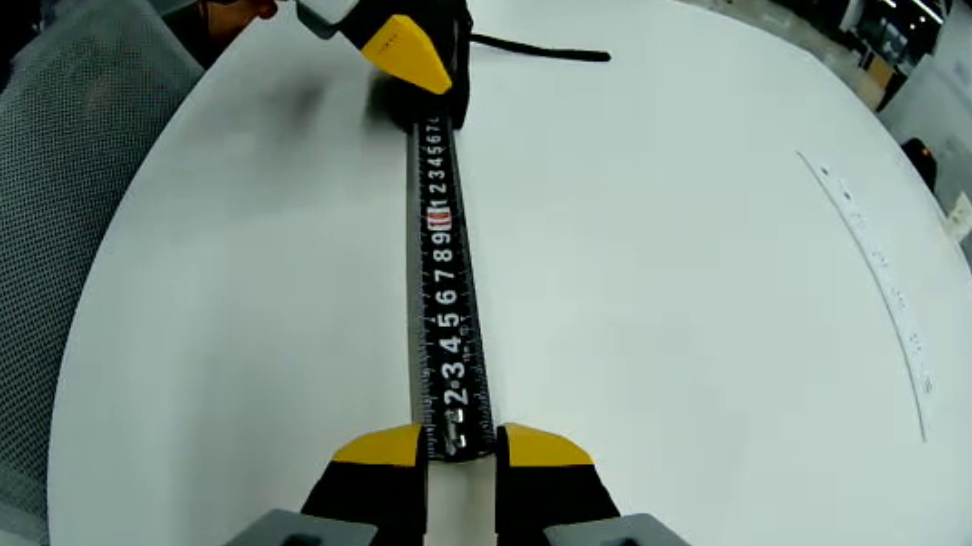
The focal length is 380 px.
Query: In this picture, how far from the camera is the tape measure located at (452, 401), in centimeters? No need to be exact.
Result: About 12 cm.
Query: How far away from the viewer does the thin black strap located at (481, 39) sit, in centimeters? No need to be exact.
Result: I'd say 31 cm.
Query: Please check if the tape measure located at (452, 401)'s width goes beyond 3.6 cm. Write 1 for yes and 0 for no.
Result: 0
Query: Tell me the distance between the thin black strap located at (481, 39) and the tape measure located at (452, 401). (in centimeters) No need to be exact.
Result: Around 30 cm.
